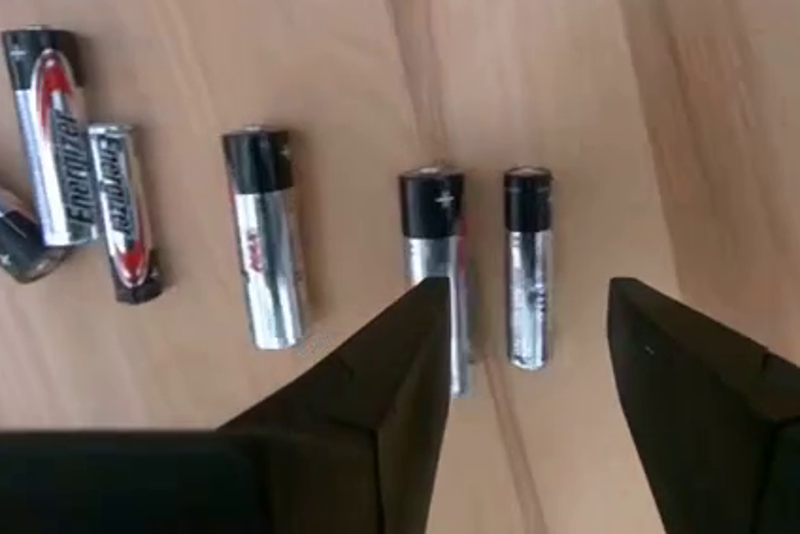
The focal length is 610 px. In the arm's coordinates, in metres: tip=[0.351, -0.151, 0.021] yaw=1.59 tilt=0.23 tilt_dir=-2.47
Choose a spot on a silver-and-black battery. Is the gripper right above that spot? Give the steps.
Silver-and-black battery: pixel (527, 178)
Where the gripper would land: (546, 271)
Error right in the image ≈ -0.004 m
Error up in the image ≈ 0.020 m
Image right, in the arm's axes = (cos(yaw), sin(yaw)) = (cos(1.59), sin(1.59)) = (-0.019, 1.000)
Image up, in the arm's axes = (-sin(yaw), cos(yaw)) = (-1.000, -0.019)
Move = error right × image right + error up × image up = -0.004 × (-0.019, 1.000) + 0.020 × (-1.000, -0.019) = (-0.020, -0.004) m
Target = tip + move = (0.351, -0.151) + (-0.020, -0.004) = (0.331, -0.155) m
Distance to move = √((-0.020)² + (-0.004)²) = 0.02040 m
Lined up (within 0.02 m)? 0.02040 ≥ 0.02, so no
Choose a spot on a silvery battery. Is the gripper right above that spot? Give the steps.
Silvery battery: pixel (40, 50)
Where the gripper would land: (546, 271)
Error right in the image ≈ -0.111 m
Error up in the image ≈ 0.048 m
Image right, in the arm's axes = (cos(yaw), sin(yaw)) = (cos(1.59), sin(1.59)) = (-0.019, 1.000)
Image up, in the arm's axes = (-sin(yaw), cos(yaw)) = (-1.000, -0.019)
Move = error right × image right + error up × image up = -0.111 × (-0.019, 1.000) + 0.048 × (-1.000, -0.019) = (-0.046, -0.112) m
Target = tip + move = (0.351, -0.151) + (-0.046, -0.112) = (0.305, -0.263) m
Distance to move = √((-0.046)² + (-0.112)²) = 0.121 m
Lined up (within 0.02 m)? 0.121 ≥ 0.02, so no
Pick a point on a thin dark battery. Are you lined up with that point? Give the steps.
Thin dark battery: pixel (125, 223)
Where the gripper would land: (546, 271)
Error right in the image ≈ -0.098 m
Error up in the image ≈ 0.009 m
Image right, in the arm's axes = (cos(yaw), sin(yaw)) = (cos(1.59), sin(1.59)) = (-0.019, 1.000)
Image up, in the arm's axes = (-sin(yaw), cos(yaw)) = (-1.000, -0.019)
Move = error right × image right + error up × image up = -0.098 × (-0.019, 1.000) + 0.009 × (-1.000, -0.019) = (-0.007, -0.098) m
Target = tip + move = (0.351, -0.151) + (-0.007, -0.098) = (0.344, -0.249) m
Distance to move = √((-0.007)² + (-0.098)²) = 0.098 m
Lined up (within 0.02 m)? 0.098 ≥ 0.02, so no
